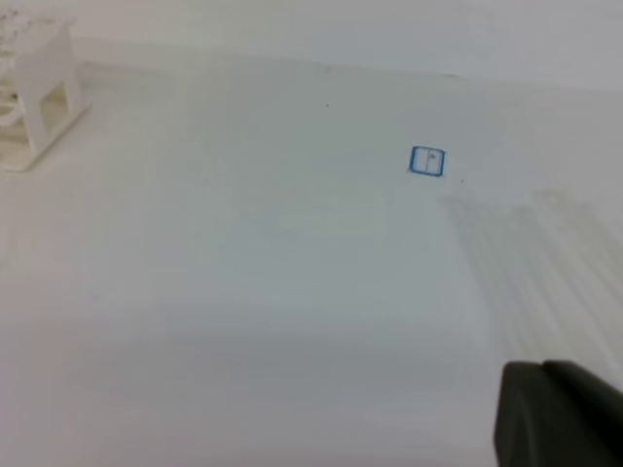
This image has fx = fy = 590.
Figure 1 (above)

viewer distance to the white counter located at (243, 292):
32.3 centimeters
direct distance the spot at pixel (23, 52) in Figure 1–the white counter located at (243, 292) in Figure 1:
20.2 centimeters
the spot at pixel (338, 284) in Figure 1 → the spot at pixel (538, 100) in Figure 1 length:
33.3 centimeters
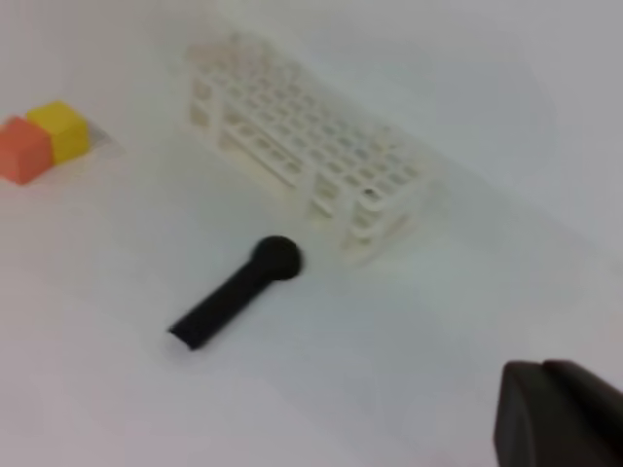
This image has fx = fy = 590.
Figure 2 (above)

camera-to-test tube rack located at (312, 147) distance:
50.5 centimeters
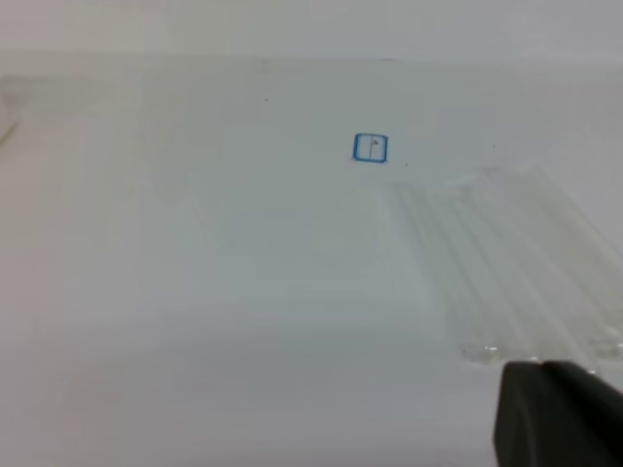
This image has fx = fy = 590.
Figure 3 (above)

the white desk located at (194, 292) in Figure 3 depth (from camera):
32.2 centimeters
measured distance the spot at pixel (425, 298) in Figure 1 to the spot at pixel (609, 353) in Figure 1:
10.2 centimeters
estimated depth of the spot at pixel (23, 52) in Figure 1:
36.3 centimeters
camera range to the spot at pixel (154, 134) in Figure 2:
56.3 centimeters
